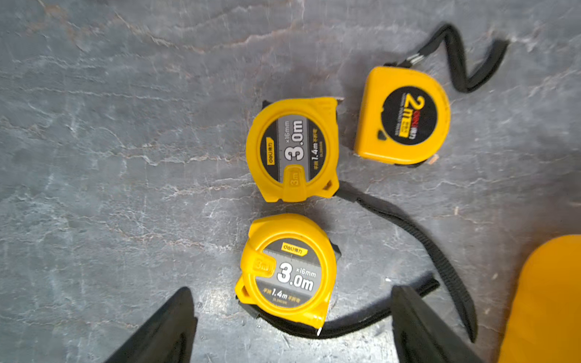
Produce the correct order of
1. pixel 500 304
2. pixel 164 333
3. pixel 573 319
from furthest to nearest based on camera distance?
pixel 500 304, pixel 573 319, pixel 164 333

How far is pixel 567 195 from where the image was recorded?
0.603ft

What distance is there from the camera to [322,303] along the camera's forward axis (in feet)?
0.520

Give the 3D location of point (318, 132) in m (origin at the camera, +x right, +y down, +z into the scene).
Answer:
(0.017, -0.028, 0.149)

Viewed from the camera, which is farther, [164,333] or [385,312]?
[385,312]

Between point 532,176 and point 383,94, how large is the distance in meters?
0.132

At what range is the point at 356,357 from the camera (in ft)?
0.625

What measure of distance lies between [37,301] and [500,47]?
0.377 meters

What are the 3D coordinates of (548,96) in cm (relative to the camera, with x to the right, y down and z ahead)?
(19.1, -5.9, 17.9)

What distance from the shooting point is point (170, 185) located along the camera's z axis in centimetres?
18.1

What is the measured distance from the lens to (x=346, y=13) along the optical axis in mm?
174

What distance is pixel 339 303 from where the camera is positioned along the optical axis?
0.188m

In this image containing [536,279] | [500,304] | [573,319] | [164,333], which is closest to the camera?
[164,333]

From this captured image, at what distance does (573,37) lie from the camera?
0.177 metres

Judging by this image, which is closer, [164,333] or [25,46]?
[164,333]

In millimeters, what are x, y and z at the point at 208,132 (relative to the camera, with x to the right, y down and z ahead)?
(-60, -34, 179)

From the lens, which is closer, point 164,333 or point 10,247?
point 164,333

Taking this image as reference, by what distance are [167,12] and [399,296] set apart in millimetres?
216

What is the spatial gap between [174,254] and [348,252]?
0.127 m

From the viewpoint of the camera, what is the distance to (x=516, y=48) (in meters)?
0.177

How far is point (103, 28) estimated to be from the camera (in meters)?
0.173

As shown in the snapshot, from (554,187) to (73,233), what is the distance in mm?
354

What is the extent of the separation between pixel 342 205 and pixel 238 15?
0.496 feet
